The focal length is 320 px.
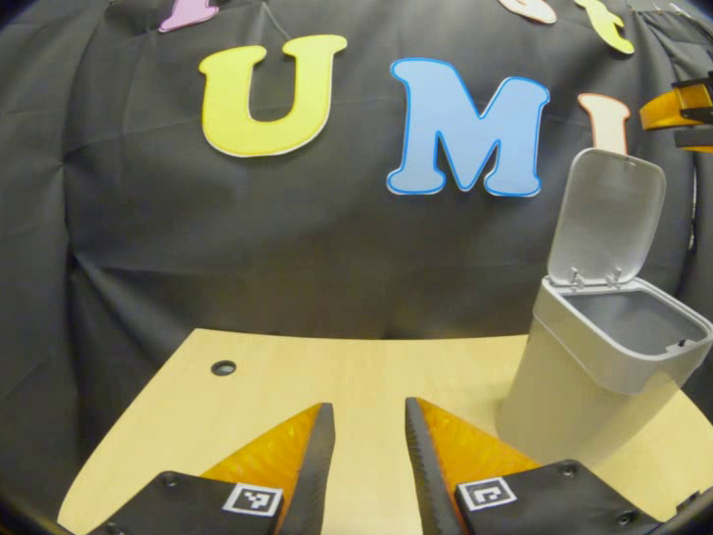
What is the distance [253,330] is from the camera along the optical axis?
0.725 meters

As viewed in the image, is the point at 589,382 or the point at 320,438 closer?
the point at 320,438

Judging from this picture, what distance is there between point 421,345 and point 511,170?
1.652ft

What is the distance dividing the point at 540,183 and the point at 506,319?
38.5cm

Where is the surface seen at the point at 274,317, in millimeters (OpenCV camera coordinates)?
(-192, 135, 710)

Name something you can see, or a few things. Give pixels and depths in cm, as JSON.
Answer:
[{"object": "bench", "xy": [282, 376], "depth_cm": 60.1}]

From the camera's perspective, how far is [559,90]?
506 mm

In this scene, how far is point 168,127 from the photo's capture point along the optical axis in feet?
1.776

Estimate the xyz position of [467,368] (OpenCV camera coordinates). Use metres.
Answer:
(0.245, 0.256, 0.632)

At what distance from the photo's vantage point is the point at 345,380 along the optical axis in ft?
1.967

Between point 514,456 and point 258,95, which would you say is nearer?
point 514,456

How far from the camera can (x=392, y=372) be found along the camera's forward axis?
627mm

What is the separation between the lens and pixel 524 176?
1.917 feet

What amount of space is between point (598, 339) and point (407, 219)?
0.457 meters

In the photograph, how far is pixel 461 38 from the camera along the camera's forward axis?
47.9 centimetres

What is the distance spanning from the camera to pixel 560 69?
0.483 metres

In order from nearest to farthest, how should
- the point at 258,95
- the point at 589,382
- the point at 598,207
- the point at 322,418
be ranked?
the point at 322,418, the point at 589,382, the point at 598,207, the point at 258,95

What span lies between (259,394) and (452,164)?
641 millimetres
